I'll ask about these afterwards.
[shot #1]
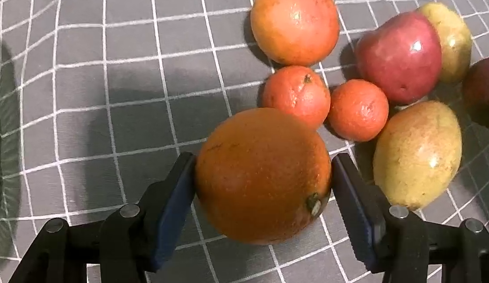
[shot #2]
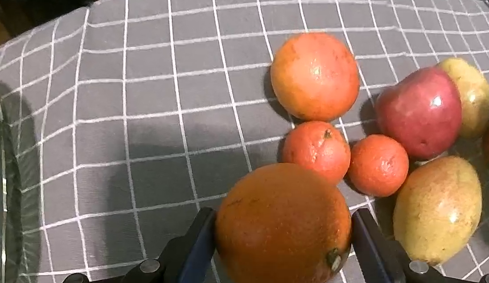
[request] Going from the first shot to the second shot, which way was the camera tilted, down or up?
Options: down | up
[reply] up
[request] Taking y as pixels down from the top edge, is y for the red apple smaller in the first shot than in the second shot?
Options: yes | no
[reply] yes
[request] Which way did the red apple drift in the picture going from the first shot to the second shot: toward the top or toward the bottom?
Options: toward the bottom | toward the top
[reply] toward the bottom
